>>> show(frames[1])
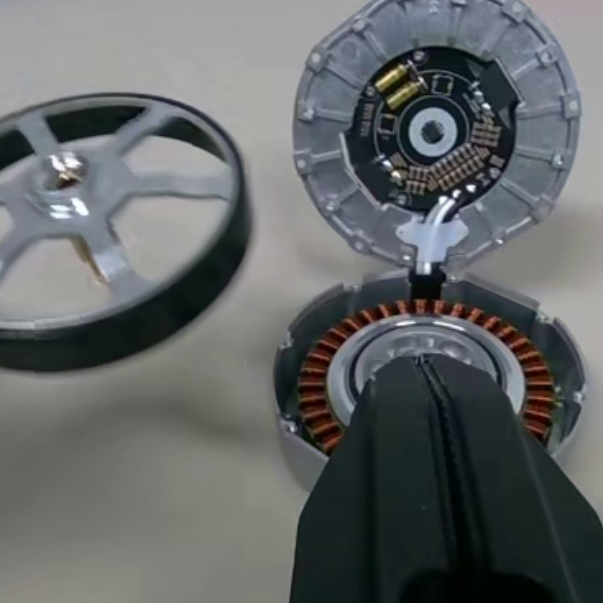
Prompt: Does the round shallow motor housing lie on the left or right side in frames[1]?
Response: left

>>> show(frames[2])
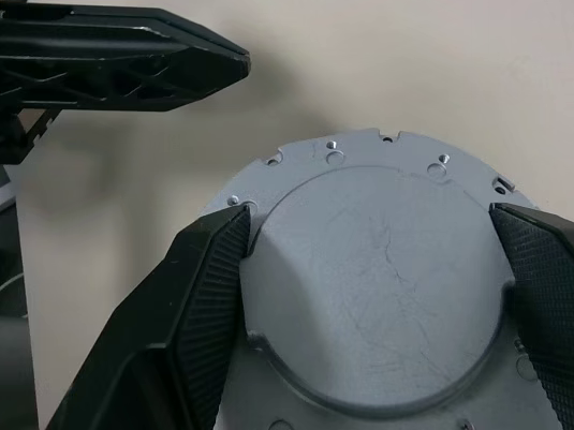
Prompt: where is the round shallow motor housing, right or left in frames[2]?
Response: right

